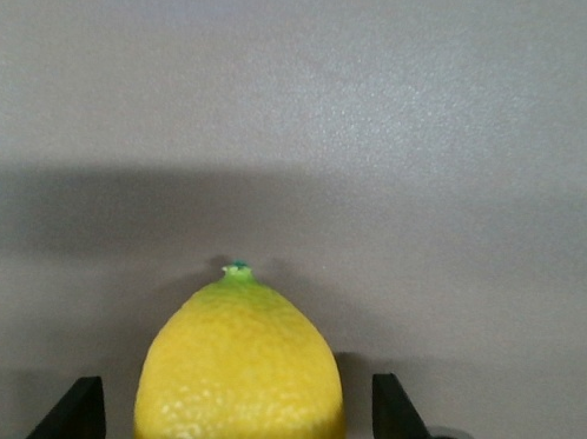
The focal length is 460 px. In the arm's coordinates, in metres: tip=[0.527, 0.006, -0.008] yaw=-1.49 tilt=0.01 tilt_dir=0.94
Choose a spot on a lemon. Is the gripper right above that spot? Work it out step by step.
Lemon: pixel (241, 417)
Where the gripper would land: (239, 381)
Offset right in the picture ≈ 0.005 m
Offset up in the picture ≈ 0.019 m (measured parallel to the ground, though from here the point appears below the landing spot)
Picture right, in the arm's axes = (cos(yaw), sin(yaw)) = (cos(-1.49), sin(-1.49)) = (0.081, -0.997)
Picture up, in the arm's axes = (-sin(yaw), cos(yaw)) = (0.997, 0.081)
Move = offset right * picture right + offset up * picture up = 0.005 * (0.081, -0.997) + 0.019 * (0.997, 0.081) = (0.019, -0.003) m
New position = tip + move = (0.527, 0.006) + (0.019, -0.003) = (0.546, 0.003) m
Distance to move = sqrt(0.019^2 + (-0.003)^2) = 0.019 m
Lined up (within 0.02 m)? 0.019 < 0.02, so yes
